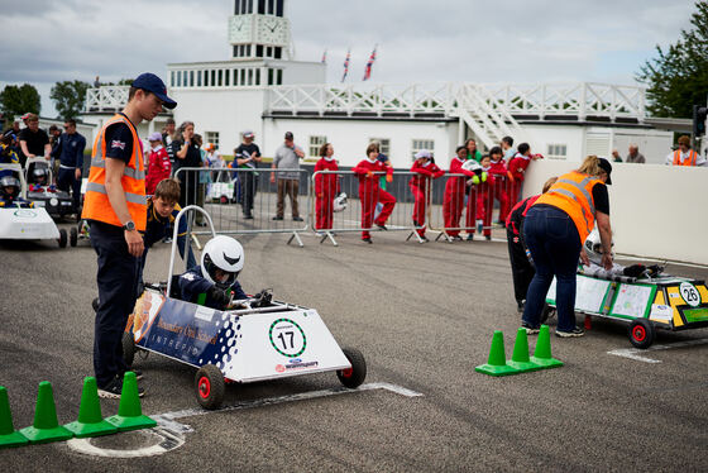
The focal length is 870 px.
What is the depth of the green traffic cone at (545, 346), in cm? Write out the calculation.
Opposite edges: (541, 325), (559, 367)
Physical span ≈ 41.0 cm
Span in the image = √((559 − 541)² + (367 − 325)²) = 46 px
Depth = focal length × physical span / span in the image = 870 × 41.0 / 46 = 775.4 cm
